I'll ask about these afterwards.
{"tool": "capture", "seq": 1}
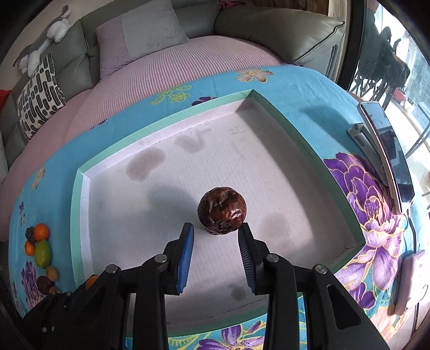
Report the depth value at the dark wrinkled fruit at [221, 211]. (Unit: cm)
about 12.5 cm
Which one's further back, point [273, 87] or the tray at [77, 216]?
point [273, 87]
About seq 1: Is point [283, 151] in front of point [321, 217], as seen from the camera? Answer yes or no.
no
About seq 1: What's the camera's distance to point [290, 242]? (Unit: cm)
about 13.8 cm
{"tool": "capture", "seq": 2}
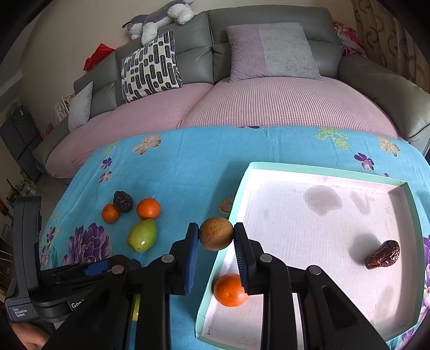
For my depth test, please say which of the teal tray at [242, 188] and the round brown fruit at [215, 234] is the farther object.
the teal tray
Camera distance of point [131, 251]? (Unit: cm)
about 21.1 cm
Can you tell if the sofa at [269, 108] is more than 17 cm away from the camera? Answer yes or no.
yes
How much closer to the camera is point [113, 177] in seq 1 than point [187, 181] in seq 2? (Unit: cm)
7.4 cm
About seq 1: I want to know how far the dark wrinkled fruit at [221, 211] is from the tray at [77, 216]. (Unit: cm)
about 21.2 cm
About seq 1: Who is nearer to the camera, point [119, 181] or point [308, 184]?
point [308, 184]
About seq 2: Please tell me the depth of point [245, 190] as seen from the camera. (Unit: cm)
about 22.7 cm
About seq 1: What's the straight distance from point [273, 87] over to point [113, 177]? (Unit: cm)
about 30.9 cm
